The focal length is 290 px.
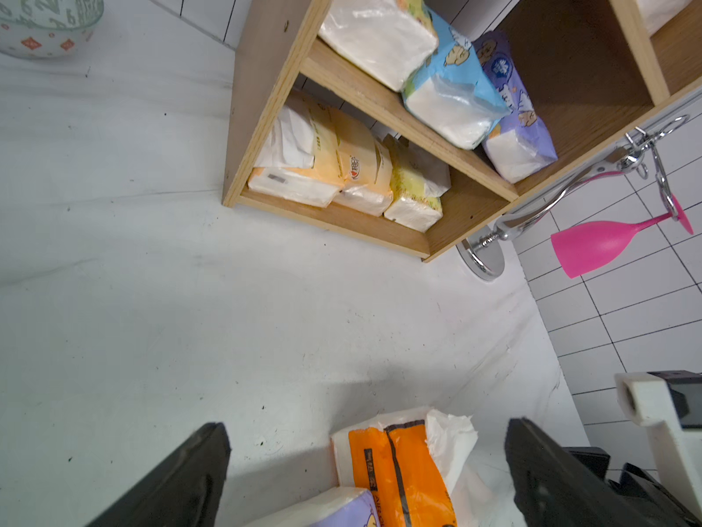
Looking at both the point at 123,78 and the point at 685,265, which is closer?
the point at 123,78

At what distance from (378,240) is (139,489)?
0.364m

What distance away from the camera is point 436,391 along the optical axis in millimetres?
382

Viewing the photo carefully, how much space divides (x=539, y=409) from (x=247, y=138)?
598 millimetres

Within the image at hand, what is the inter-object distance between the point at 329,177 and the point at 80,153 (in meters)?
0.218

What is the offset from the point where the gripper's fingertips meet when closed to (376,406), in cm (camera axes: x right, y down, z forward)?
(2.5, 9.5, 22.5)

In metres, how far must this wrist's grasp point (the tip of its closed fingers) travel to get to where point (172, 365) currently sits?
0.196

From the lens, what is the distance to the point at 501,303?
1.934 feet

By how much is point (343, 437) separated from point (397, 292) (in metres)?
0.197

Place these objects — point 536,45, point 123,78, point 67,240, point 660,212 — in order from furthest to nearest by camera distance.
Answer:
point 660,212, point 536,45, point 123,78, point 67,240

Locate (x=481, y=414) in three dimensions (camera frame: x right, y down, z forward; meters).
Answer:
(0.187, 0.201, 0.414)

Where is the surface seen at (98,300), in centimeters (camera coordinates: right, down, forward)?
(-18.5, 2.5, 22.1)

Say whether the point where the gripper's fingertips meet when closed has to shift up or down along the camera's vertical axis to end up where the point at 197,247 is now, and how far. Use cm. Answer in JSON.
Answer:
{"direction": "up", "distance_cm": 6.4}

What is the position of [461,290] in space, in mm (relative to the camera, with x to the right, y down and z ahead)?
(199, 46, 522)

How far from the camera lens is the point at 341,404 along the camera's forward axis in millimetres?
297

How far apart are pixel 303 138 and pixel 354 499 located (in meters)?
0.300

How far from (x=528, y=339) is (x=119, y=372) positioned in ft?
2.159

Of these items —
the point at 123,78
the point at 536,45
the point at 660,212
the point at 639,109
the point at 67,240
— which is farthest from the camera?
the point at 660,212

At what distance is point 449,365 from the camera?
0.418 m

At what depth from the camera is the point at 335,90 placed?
0.735 ft

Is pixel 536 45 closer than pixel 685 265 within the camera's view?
Yes

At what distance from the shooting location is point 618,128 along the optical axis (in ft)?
0.960

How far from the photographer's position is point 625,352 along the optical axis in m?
0.609

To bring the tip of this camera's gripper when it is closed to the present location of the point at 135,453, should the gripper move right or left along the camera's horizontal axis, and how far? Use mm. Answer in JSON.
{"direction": "left", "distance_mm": 145}

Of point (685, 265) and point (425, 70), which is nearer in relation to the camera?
point (425, 70)

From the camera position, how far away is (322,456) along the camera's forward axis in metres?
0.265

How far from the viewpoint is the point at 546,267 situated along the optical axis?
2.509 ft
